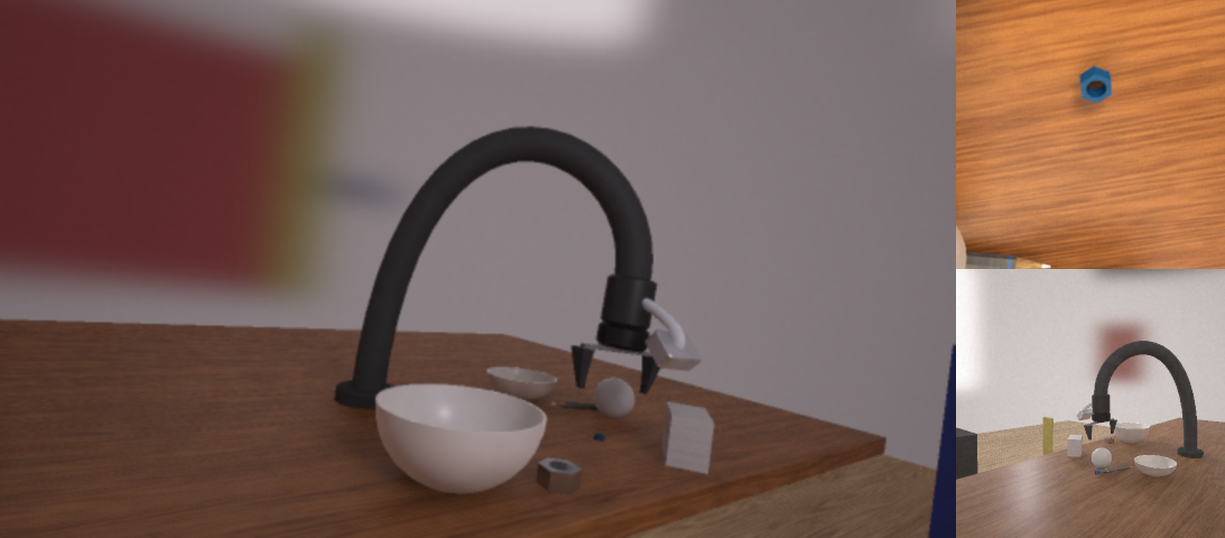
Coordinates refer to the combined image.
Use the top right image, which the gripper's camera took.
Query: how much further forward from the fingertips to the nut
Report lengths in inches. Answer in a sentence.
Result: Ignoring sideways offset, the nut is ahead of the fingertips along the gripper's pointing direction by 2.6 in.
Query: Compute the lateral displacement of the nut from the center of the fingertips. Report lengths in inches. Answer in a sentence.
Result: In the left-right direction, the nut is displaced from the claw by 0.2 in to the right.
